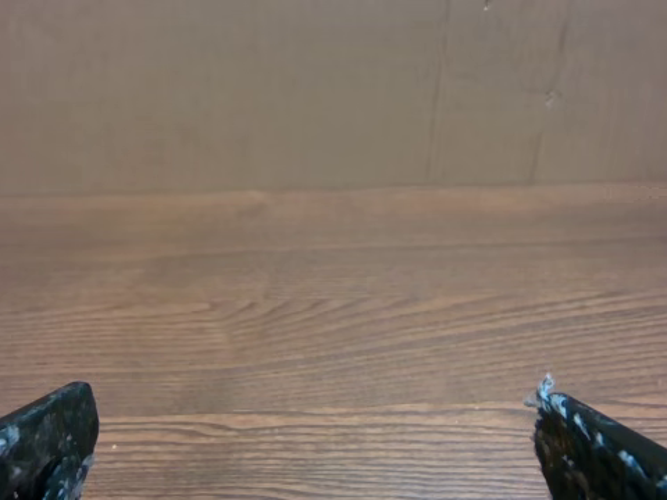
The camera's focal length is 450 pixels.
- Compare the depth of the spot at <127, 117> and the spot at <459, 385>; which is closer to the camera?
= spot at <459, 385>
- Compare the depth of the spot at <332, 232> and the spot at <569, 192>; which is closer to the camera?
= spot at <332, 232>
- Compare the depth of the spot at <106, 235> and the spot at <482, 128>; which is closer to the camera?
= spot at <106, 235>
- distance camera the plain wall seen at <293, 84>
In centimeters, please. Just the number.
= 55.6
